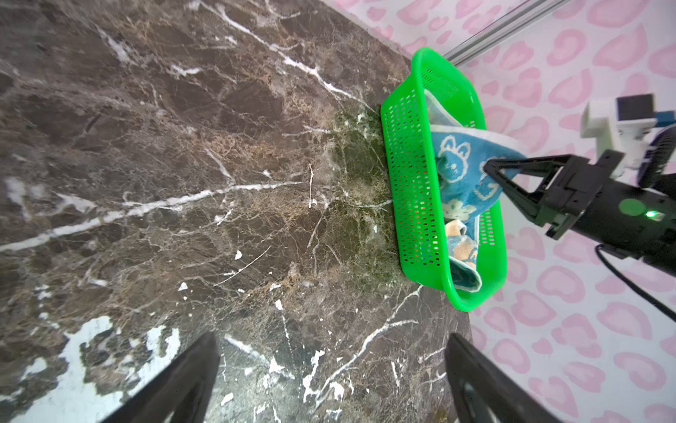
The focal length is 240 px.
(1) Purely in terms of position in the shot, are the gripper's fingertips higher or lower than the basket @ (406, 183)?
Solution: Lower.
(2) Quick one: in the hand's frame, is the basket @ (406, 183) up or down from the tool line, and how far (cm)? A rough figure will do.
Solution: down by 4
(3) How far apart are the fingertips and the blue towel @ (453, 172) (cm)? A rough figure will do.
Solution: 33
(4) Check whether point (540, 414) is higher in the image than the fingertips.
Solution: No.
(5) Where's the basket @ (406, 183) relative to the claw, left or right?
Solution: right
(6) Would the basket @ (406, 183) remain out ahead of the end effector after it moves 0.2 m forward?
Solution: Yes.
